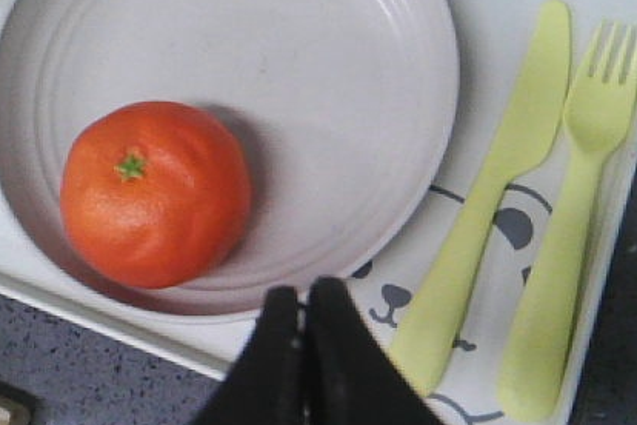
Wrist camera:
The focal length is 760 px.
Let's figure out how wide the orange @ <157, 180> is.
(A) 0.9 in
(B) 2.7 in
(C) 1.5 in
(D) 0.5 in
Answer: (B)
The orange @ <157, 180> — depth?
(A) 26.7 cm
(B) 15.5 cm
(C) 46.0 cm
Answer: (A)
